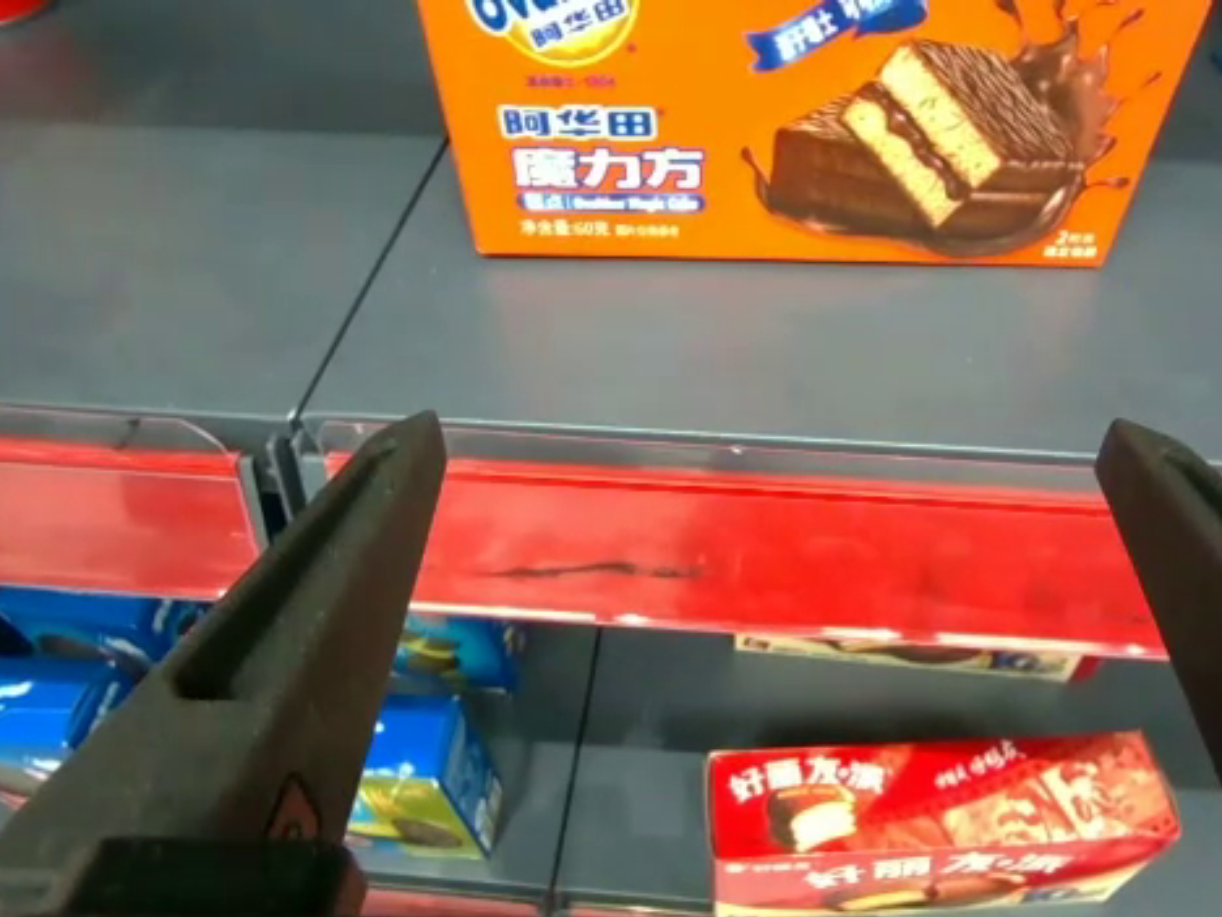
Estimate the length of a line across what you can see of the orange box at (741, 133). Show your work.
Physical size: about 17.4 cm
Opposite edges: (447, 133), (1158, 133)
Apparent size = 1158 - 447 = 711 px
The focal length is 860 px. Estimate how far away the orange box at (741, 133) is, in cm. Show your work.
Depth = focal length * physical size / apparent size = 860 * 17.4 / 711 = 21.0 cm
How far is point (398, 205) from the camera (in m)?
0.255
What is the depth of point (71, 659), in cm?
47.2
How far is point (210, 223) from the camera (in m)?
0.251
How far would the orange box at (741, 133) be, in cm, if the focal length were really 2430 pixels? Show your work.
Depth = focal length * physical size / apparent size = 2430 * 17.4 / 711 = 59.5 cm
